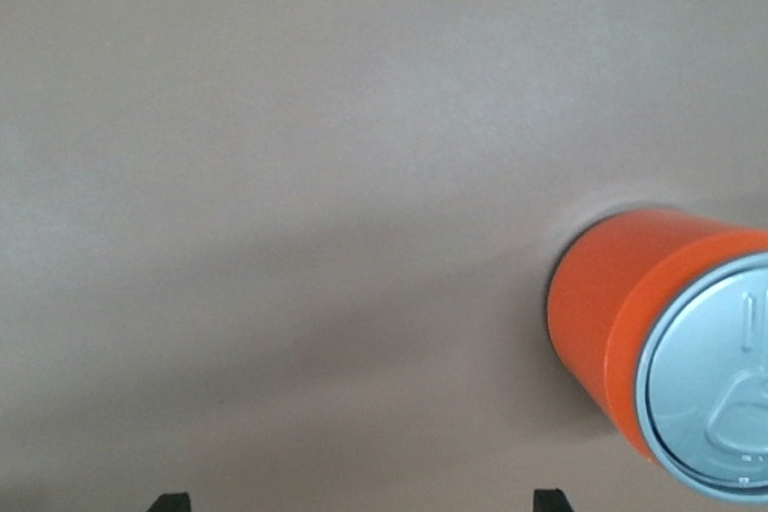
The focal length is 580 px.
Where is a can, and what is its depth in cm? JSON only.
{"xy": [722, 339], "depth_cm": 35.5}
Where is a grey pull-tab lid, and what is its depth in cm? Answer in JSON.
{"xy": [755, 384], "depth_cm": 35.9}
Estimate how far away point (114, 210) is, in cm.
53.7
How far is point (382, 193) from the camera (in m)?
0.534
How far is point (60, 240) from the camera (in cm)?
54.3
